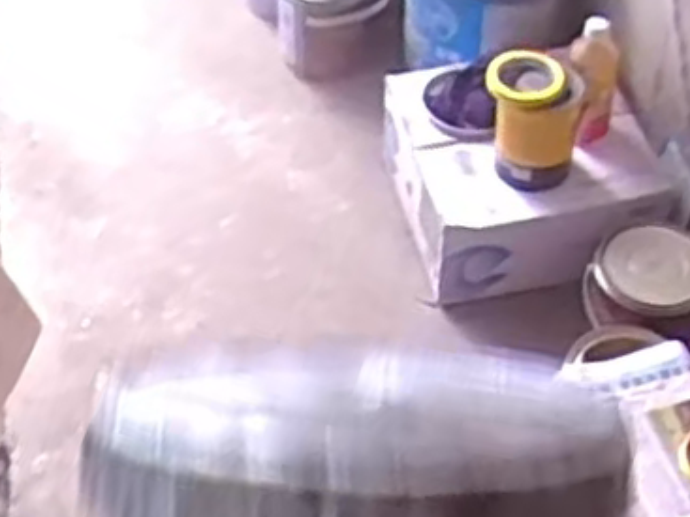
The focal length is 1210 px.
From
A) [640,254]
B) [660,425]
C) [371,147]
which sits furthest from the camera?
[371,147]

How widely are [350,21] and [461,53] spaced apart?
192 millimetres

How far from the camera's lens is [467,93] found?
1.783m

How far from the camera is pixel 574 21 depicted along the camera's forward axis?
75.04 inches

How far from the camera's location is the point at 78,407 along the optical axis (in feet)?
5.344

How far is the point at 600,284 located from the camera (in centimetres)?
155.0

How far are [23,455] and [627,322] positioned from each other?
2.631 feet

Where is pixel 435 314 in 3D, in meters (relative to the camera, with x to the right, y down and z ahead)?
(0.130, 0.081, 1.734)

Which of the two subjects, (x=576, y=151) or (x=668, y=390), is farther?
(x=576, y=151)

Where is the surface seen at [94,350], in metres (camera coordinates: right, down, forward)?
(-0.345, 0.128, 1.693)

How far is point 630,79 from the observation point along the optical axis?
1.790m

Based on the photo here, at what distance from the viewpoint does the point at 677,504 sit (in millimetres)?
1247

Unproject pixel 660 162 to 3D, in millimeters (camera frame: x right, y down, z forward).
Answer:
(454, -138, 1719)

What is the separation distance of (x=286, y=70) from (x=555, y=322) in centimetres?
67.8

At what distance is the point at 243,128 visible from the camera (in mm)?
2050

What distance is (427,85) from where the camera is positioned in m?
1.788

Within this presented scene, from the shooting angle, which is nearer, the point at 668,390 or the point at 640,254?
the point at 668,390

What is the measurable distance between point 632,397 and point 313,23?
0.937m

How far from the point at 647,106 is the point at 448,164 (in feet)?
1.138

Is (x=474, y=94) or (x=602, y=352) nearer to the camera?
(x=602, y=352)

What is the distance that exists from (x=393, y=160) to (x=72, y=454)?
25.74 inches

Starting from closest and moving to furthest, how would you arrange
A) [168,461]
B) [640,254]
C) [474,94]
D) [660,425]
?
[168,461] < [660,425] < [640,254] < [474,94]

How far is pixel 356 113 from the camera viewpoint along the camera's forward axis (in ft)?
6.740
